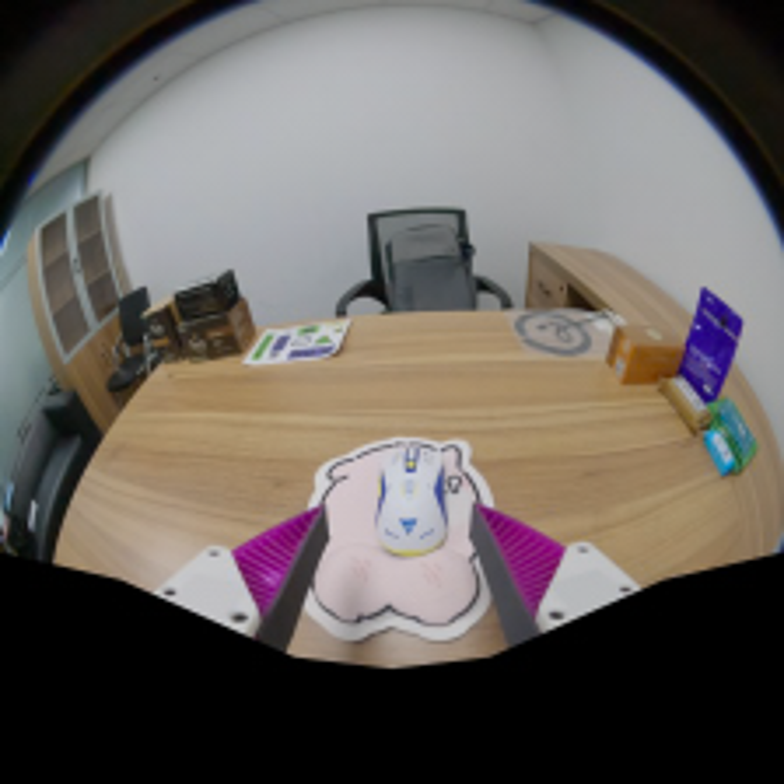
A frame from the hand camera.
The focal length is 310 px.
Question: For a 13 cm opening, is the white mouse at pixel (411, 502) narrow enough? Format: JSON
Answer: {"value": true}

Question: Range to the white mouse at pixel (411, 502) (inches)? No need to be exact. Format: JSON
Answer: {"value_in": 10}

